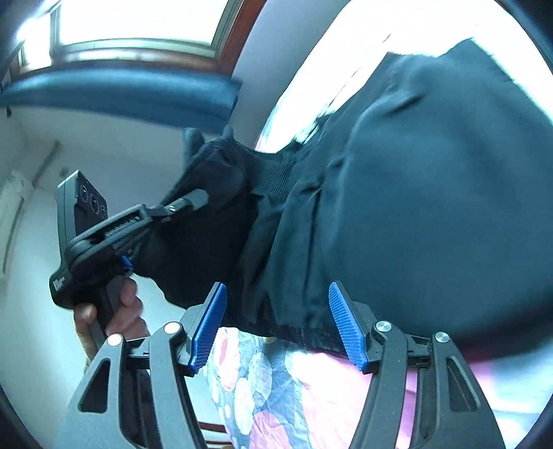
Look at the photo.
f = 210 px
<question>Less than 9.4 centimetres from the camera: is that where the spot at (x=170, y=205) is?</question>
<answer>nope</answer>
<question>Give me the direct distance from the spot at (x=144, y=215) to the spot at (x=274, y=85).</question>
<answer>74.8 centimetres</answer>
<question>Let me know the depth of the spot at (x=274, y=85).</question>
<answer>66.5 centimetres</answer>
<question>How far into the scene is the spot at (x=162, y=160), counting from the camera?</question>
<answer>112.4 centimetres</answer>
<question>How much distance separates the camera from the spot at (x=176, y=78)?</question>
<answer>56.5 centimetres</answer>
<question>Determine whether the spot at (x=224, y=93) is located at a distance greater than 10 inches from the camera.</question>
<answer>yep</answer>
